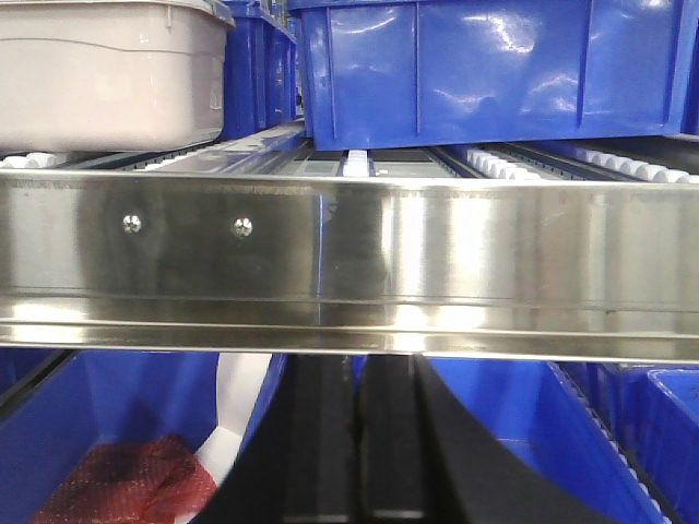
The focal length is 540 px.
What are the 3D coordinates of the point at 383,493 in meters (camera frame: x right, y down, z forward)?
(0.005, 0.035, 0.076)

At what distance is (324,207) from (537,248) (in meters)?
0.103

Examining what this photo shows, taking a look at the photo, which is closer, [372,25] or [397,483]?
[397,483]

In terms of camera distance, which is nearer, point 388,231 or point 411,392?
point 411,392

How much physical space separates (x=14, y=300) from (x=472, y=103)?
1.657 ft

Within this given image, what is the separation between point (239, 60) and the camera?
26.95 inches

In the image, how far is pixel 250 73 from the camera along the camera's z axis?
0.692 meters

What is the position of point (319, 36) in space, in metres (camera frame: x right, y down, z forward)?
(-0.034, -0.231, 0.602)

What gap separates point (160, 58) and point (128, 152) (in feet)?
0.331

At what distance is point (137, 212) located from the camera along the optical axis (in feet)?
0.839

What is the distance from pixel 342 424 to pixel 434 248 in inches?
7.05

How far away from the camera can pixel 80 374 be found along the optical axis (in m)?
0.856

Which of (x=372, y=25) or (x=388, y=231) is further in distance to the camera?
(x=372, y=25)

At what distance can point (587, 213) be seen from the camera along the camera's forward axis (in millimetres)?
255

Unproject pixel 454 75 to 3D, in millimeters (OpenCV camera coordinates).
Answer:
(118, -190, 612)

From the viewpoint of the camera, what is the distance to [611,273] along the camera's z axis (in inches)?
10.28

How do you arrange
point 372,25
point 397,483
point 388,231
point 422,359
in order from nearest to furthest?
point 397,483 → point 422,359 → point 388,231 → point 372,25

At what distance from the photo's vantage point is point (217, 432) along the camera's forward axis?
2.799 ft

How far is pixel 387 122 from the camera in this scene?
635mm

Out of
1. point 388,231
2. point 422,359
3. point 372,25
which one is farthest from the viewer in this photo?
point 372,25

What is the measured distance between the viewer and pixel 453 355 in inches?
10.69

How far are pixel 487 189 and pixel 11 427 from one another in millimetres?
732

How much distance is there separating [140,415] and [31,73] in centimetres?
58.5
